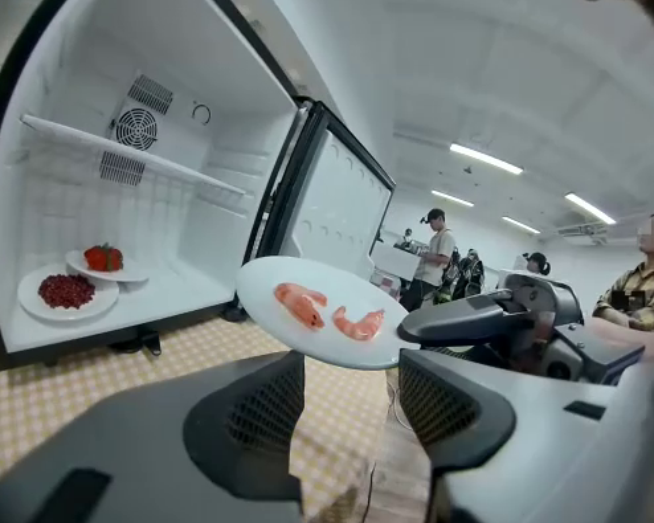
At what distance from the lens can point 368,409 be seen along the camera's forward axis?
0.289 m

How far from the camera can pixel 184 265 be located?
1.426 ft

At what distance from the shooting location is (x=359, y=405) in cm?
29.4

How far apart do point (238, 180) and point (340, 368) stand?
433 millimetres

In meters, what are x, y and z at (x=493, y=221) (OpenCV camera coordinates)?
(4.694, -1.101, 4.499)

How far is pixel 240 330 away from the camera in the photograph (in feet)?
1.304

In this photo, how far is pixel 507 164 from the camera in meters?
2.158

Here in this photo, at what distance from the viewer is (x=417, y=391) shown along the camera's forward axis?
0.293 feet

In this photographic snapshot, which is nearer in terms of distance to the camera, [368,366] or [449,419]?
[449,419]

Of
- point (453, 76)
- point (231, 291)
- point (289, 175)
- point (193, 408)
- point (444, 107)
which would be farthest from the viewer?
point (444, 107)

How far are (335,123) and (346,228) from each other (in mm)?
270

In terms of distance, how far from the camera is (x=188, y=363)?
270mm

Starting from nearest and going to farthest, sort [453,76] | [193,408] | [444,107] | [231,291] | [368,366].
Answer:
1. [193,408]
2. [368,366]
3. [231,291]
4. [453,76]
5. [444,107]

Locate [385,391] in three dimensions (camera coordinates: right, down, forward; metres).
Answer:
(0.108, 0.255, 0.344)

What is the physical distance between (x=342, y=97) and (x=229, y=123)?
1914mm

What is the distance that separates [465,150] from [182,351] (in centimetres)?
368.7

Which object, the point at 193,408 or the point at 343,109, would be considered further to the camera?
the point at 343,109

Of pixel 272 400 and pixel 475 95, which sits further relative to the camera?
pixel 475 95

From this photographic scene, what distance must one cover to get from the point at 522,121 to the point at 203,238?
4.043 meters

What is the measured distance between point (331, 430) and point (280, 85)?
549 millimetres

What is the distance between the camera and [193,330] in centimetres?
34.2

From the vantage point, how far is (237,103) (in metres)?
0.346

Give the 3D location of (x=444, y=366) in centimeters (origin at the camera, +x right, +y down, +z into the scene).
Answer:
(5.5, 5.2, 8.1)
